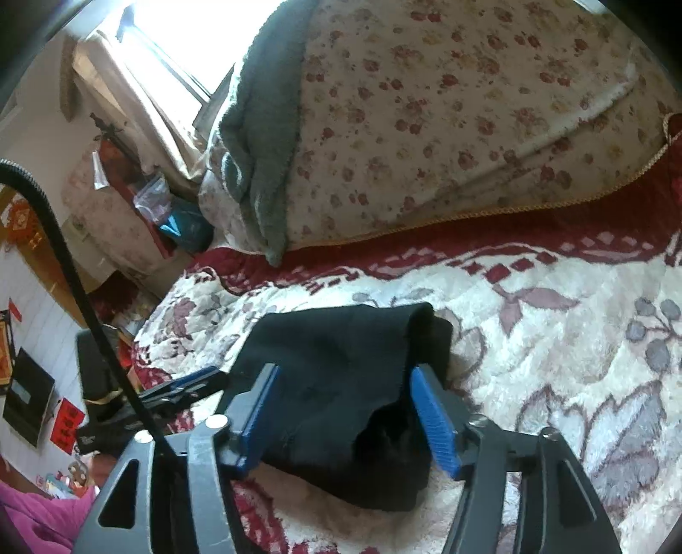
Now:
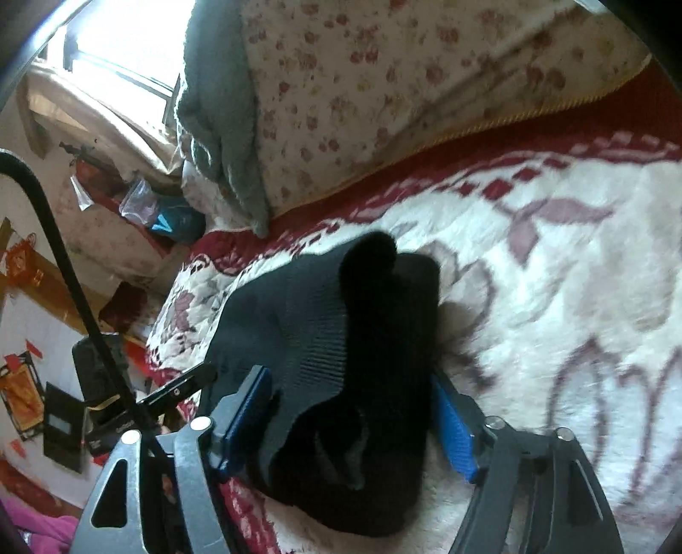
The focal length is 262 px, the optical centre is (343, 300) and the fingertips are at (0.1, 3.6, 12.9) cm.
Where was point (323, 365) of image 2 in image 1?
[380, 388]
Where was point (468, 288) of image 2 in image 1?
[468, 346]
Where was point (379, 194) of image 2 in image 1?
[397, 255]
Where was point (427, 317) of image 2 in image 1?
[442, 362]
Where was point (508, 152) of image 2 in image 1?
[511, 242]
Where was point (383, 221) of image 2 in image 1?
[403, 282]
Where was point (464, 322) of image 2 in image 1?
[463, 368]
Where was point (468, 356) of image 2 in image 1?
[464, 391]
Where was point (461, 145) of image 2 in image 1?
[474, 226]
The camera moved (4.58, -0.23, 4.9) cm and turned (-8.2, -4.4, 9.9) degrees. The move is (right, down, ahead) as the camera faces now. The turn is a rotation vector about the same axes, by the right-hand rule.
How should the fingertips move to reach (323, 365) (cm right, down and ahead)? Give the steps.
Same point in image 1: (380, 388)
Lens distortion: small
Without the rotation = (380, 388) rotated by (8.2, 4.4, -9.9) degrees = (410, 340)
Disparity in x = 410 - 323 = 87 px
Pixels from centre = 410 - 343 = 67 px
Depth = (focal length * move right - pixels from centre * move ahead) / disparity = (262 * 4.58 - 67 * 4.9) / 87 = (1199.96 - 328.3) / 87 = 871.66 / 87 = 10.0 cm
Right of the camera = (x - centre x) * depth / focal length = (323 - 343) * 10.0 / 262 = -0.8 cm
Down from the camera = (y - centre y) * depth / focal length = (365 - 300) * 10.0 / 262 = 2.5 cm
From the fingertips = (right, down, depth) - fingertips = (-0.8, 2.5, 10.0) - (0.1, 3.6, 12.9) = (-0.9, -1.1, -2.9) cm
Between the fingers? no
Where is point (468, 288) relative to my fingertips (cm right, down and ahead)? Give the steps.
Same point in image 1: (468, 346)
Lens distortion: too large to triangulate
Depth by eye ~ 13.2 cm
Right of the camera ~ 6.9 cm
Down from the camera ~ -0.7 cm
From the fingertips = (right, down, depth) - fingertips = (6.9, -0.7, 13.2) - (0.1, 3.6, 12.9) = (6.8, -4.3, 0.3) cm
Between the fingers? no
